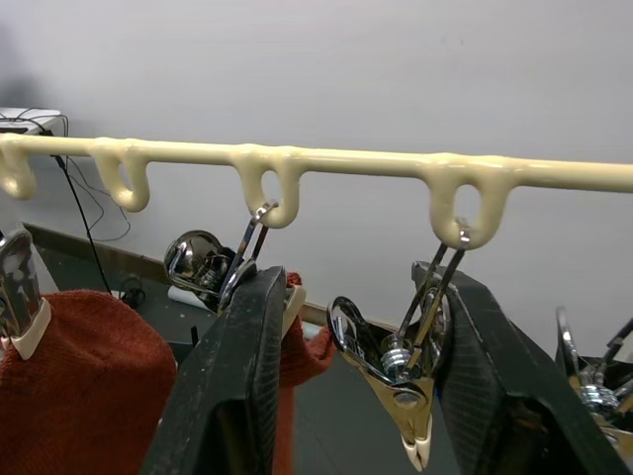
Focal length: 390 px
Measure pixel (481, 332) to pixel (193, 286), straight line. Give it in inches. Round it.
3 in.
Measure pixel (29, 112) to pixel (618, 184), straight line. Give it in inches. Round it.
44 in.
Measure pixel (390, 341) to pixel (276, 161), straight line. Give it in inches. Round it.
2 in.
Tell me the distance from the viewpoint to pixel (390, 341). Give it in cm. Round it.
9 cm.
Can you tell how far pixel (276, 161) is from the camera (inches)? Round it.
3 in.
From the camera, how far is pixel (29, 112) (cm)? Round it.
89 cm.
